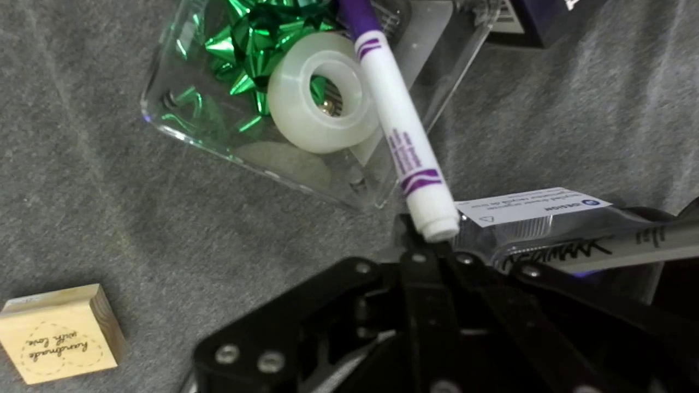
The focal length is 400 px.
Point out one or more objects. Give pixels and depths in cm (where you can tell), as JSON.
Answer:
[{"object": "white label", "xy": [535, 204], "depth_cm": 24.4}, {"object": "shiny green bow", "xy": [256, 43], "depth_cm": 18.7}, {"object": "clear plastic bin", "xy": [191, 137]}, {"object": "grey pen", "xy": [611, 246], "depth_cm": 17.9}, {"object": "wooden block", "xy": [60, 339], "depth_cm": 23.0}, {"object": "tape roll", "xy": [289, 98], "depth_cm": 18.4}]

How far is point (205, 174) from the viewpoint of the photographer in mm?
233

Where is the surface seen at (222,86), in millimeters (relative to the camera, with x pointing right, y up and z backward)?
(-68, 60, -213)

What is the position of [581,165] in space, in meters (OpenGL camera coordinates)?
(0.160, 0.023, -0.276)

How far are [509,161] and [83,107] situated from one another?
0.251 m

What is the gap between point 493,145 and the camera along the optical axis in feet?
0.846

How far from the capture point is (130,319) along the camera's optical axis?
0.856 feet

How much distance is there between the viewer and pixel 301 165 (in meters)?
0.236

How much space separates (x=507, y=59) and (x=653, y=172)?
0.495ft

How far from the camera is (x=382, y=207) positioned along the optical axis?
0.260 meters

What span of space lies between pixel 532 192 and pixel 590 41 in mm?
97

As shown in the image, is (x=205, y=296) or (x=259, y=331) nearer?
(x=259, y=331)

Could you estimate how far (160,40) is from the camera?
199 mm

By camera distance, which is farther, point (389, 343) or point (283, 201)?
point (283, 201)

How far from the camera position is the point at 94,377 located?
0.896ft

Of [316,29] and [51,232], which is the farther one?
[51,232]

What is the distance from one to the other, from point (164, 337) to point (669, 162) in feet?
1.232

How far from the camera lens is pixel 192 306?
10.46 inches
